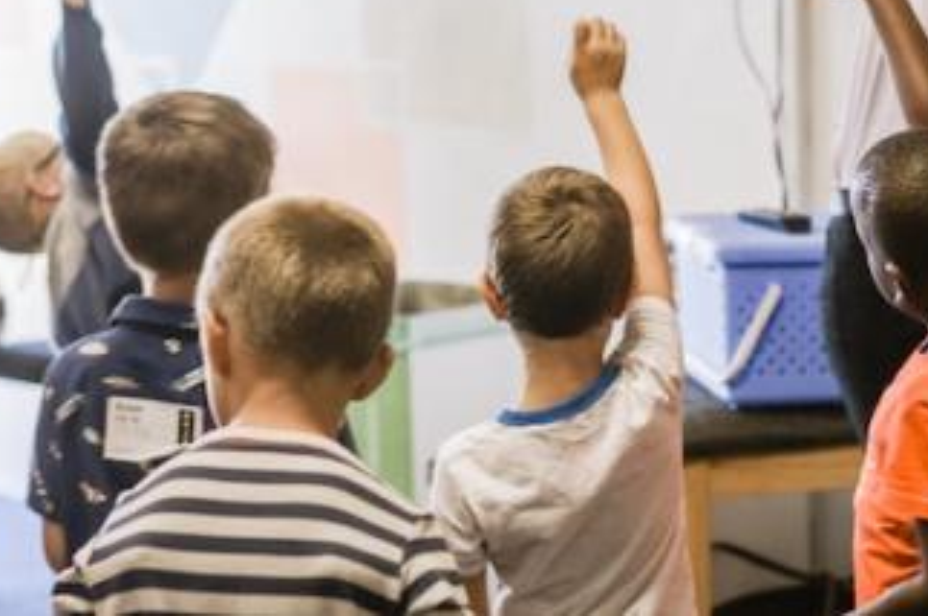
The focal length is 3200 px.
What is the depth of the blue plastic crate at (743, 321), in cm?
445.9
